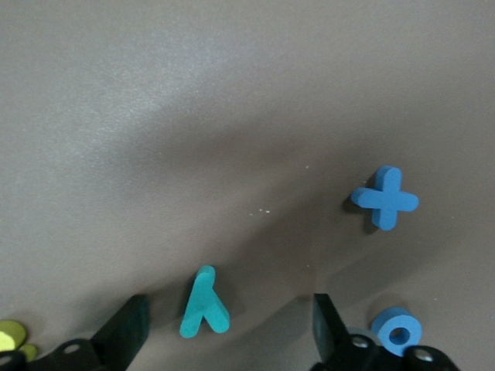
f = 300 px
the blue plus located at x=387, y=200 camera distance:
14.0 cm.
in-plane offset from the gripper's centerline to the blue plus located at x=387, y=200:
Right: 7.5 cm; up: 5.9 cm.
